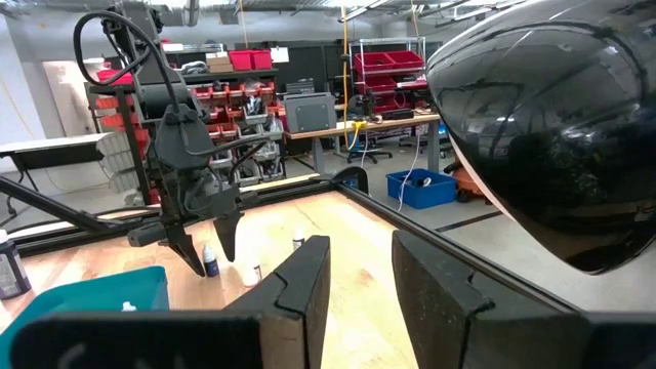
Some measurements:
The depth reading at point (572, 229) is 0.12 m.
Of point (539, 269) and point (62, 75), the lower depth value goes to point (539, 269).
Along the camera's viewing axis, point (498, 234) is 2.35 m out.
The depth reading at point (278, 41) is 4.13 m.
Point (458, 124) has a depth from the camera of 0.12 m.
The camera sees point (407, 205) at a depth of 3.00 m.
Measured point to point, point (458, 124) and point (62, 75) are 5.41 m apart.
